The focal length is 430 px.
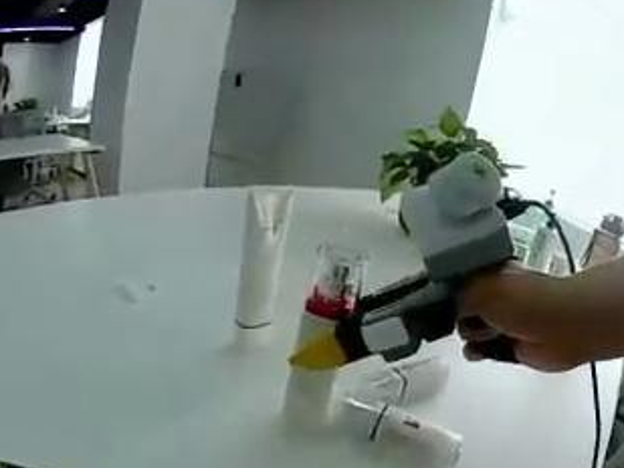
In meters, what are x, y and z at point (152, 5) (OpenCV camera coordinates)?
(-0.944, -1.538, 2.317)

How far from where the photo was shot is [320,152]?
3.214m

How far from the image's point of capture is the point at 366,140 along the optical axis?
2960 millimetres

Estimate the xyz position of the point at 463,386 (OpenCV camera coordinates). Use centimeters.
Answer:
(18.9, 17.7, 47.5)

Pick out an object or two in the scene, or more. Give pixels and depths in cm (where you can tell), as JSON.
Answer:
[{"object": "tall white tube", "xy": [265, 259], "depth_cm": 43.2}, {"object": "round white table", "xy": [130, 410], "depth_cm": 32.7}, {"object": "potted plant", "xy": [443, 152]}]

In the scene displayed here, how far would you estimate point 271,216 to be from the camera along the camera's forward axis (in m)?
0.423

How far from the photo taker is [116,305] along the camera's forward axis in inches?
19.72

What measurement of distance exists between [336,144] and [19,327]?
2861 millimetres

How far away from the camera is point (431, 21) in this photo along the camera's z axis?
256.5cm

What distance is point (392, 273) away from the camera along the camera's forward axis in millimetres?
818

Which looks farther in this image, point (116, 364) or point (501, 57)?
point (501, 57)

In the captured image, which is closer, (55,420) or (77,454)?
(77,454)

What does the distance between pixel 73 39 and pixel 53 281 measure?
6.574m

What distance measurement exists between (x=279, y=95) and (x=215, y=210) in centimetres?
261.1

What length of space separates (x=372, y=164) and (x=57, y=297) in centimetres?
262.3

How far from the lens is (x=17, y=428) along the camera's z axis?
0.884 feet

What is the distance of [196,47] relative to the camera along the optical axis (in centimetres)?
266.1
